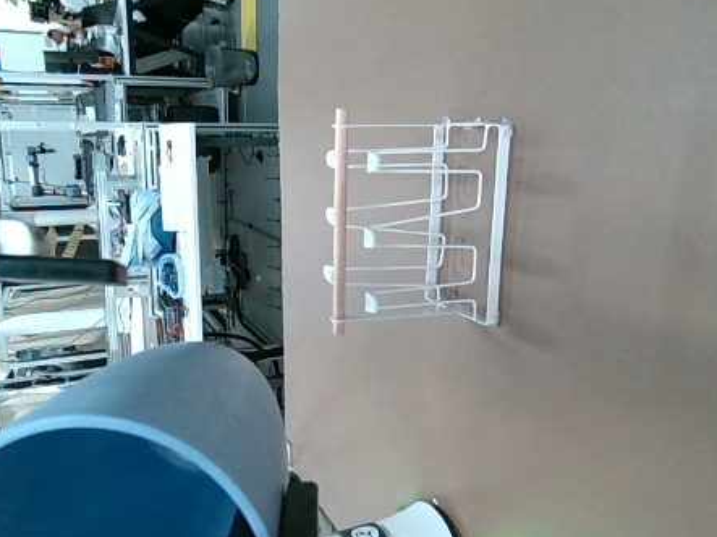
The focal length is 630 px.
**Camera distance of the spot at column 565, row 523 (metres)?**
Looks like 0.668 m.

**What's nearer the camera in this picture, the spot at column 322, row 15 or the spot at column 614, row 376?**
the spot at column 614, row 376

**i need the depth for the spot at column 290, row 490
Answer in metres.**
About 0.150 m from the camera.

